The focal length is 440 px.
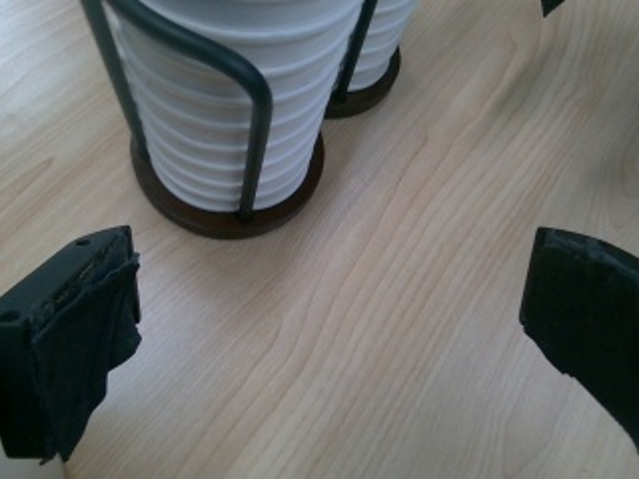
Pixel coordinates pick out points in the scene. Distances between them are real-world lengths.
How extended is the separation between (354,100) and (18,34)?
0.210 metres

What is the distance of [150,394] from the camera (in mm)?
190

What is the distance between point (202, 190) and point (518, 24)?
297mm

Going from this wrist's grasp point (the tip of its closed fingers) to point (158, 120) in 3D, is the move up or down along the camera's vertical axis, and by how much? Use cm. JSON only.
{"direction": "up", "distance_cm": 5.4}

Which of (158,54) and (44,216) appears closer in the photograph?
(158,54)

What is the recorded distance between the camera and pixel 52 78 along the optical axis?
0.243 m

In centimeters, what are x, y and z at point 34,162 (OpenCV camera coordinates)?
(-15.3, -4.1, 22.1)

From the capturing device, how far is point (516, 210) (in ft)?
0.906

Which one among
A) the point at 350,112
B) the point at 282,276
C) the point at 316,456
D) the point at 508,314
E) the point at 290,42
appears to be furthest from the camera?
the point at 350,112

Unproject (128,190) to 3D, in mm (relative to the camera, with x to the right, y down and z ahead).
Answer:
(-103, -26, 226)

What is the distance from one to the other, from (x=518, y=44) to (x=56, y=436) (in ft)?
1.250

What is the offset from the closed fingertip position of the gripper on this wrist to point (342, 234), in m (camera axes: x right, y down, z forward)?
(0.012, -0.010, 0.129)

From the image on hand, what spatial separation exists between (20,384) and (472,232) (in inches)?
9.61

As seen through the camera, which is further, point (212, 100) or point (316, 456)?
point (316, 456)

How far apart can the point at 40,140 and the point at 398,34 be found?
0.210 m

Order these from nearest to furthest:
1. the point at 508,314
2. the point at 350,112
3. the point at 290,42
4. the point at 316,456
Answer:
the point at 290,42 → the point at 316,456 → the point at 508,314 → the point at 350,112

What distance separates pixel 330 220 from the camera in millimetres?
245

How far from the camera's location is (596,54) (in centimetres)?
35.4

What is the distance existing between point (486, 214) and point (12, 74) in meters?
0.293

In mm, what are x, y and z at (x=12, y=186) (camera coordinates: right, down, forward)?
(-160, -28, 213)

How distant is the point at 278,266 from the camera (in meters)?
0.228

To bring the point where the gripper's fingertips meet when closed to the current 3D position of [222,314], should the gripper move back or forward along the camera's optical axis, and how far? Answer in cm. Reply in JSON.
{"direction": "forward", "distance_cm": 9.7}

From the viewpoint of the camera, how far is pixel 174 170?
0.193 meters

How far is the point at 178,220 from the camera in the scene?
0.215m

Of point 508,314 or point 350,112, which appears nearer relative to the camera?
point 508,314

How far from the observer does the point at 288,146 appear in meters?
0.181

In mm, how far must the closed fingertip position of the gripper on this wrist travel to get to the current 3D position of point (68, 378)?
64
